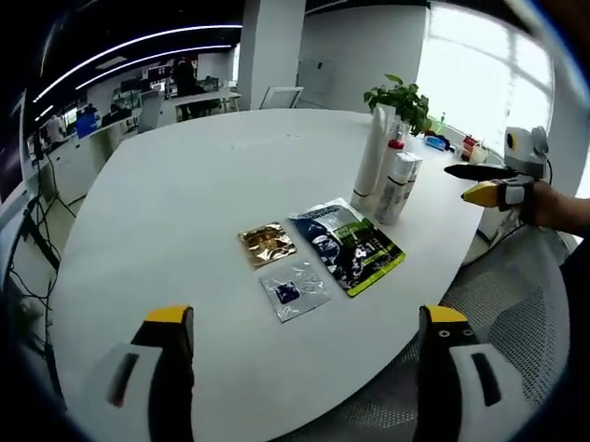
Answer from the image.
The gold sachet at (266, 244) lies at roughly 266 mm from the camera.
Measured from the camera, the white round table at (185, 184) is 364 mm away.
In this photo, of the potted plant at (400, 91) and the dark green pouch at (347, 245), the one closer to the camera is the dark green pouch.
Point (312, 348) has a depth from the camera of 165 mm.
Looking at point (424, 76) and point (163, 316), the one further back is point (424, 76).
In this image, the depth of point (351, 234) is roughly 287 mm.
